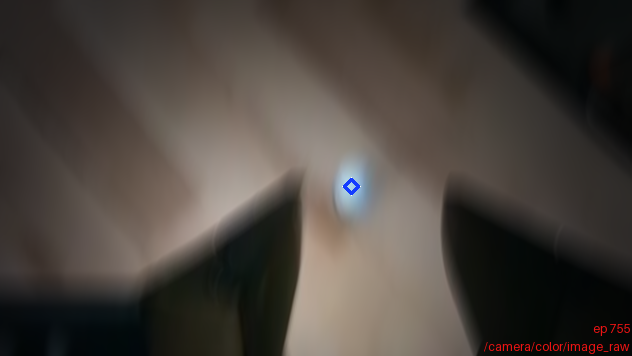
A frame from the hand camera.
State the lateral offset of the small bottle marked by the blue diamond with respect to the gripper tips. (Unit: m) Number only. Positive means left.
0.006
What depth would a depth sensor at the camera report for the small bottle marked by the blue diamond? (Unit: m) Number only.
0.183
